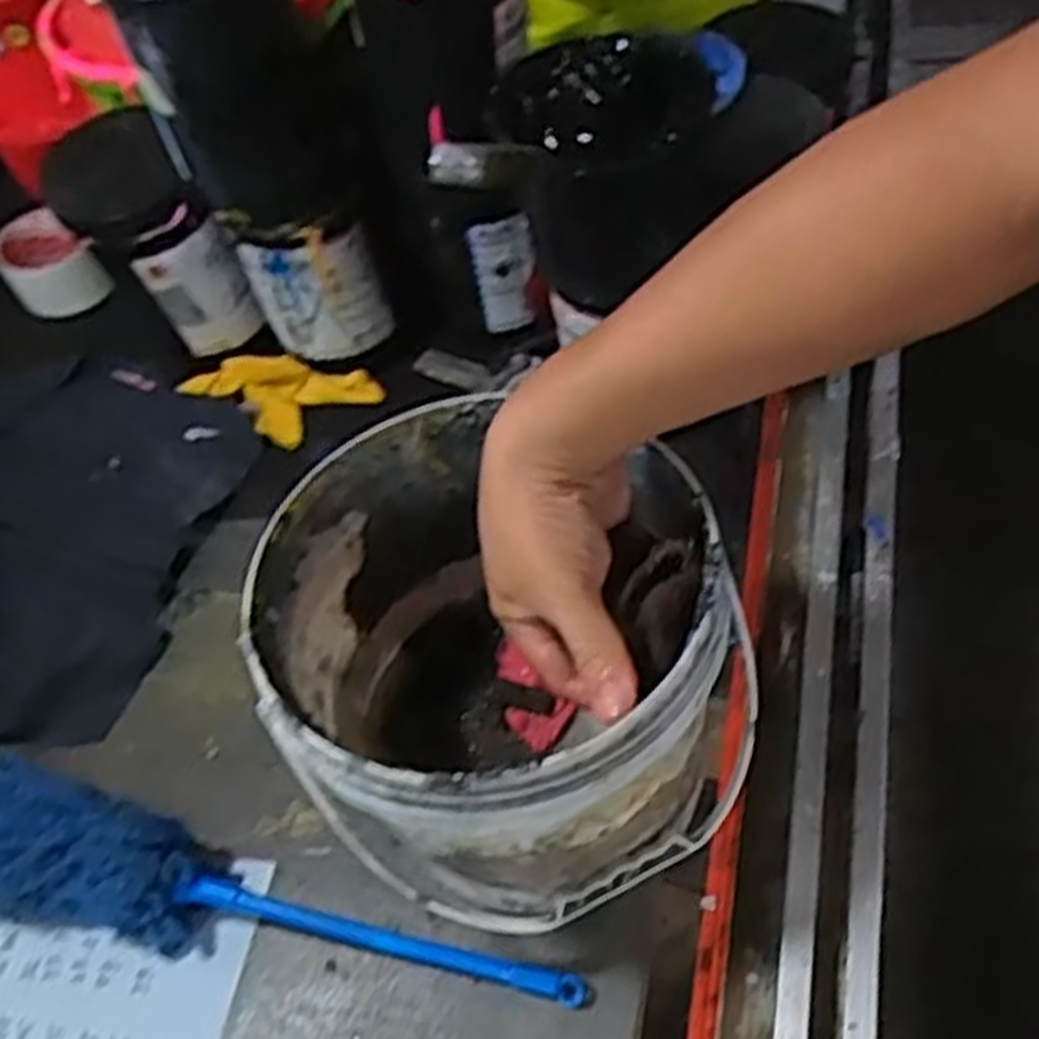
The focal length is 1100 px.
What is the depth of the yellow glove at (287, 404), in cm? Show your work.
Edge pixels: (205, 371), (379, 405)
Physical span ≈ 13.7 cm
Apparent span = √((379 - 205)² + (405 - 371)²) = 177 px
Depth = focal length · physical span / apparent span = 1100 · 13.7 / 177 = 85.1 cm
